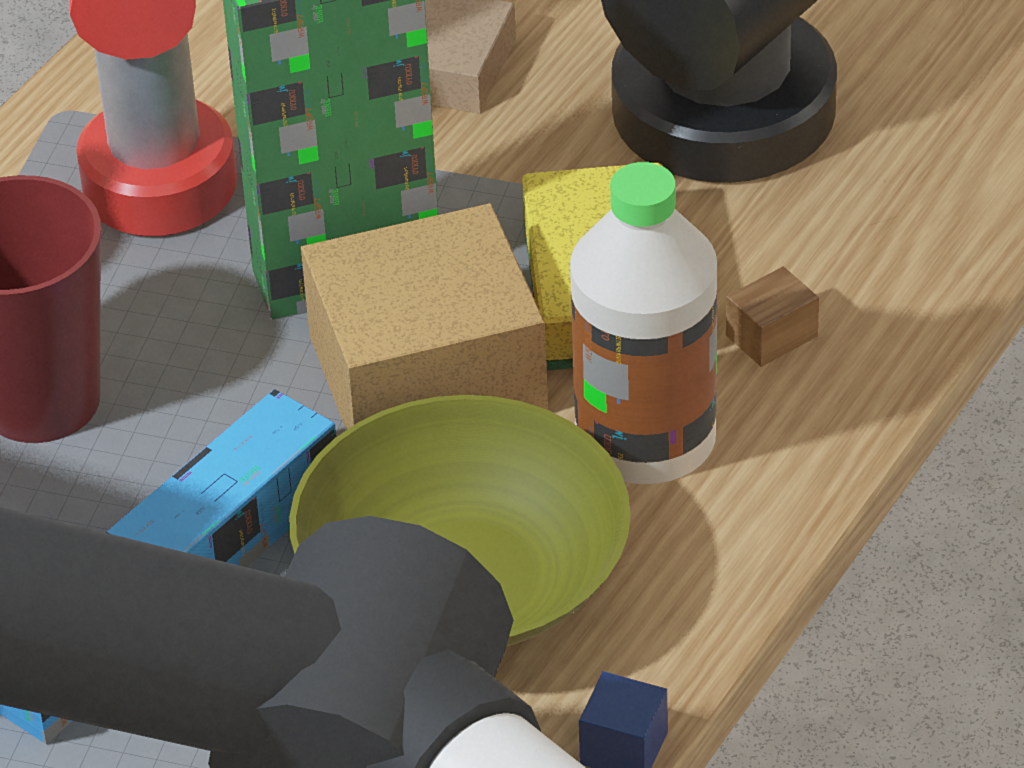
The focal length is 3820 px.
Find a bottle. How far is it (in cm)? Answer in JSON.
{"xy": [645, 331], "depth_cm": 178.2}
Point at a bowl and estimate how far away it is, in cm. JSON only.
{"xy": [483, 495], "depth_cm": 184.0}
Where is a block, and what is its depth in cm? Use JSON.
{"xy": [772, 316], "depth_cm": 189.4}
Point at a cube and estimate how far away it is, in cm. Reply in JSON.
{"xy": [623, 723], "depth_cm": 170.6}
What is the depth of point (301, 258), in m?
1.92
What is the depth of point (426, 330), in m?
1.84
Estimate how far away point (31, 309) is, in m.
1.81
